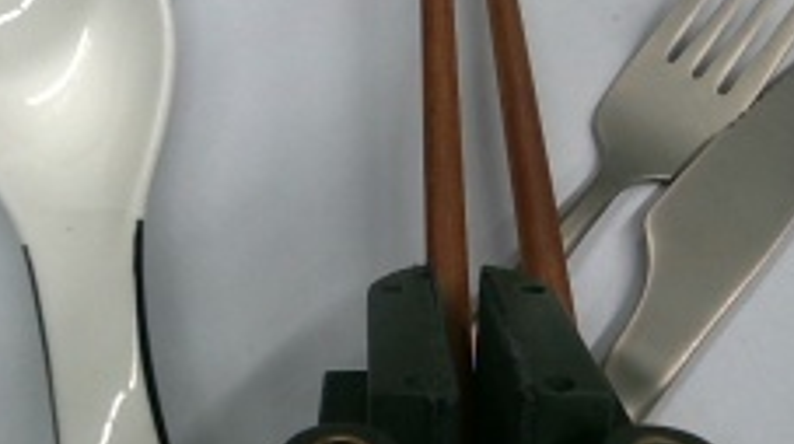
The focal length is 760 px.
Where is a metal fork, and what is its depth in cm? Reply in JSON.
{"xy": [683, 89], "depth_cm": 14.6}
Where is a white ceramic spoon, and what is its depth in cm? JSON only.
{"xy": [47, 15], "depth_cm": 13.5}
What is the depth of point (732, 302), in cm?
12.8
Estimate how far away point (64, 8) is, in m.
0.136
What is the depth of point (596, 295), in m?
0.129
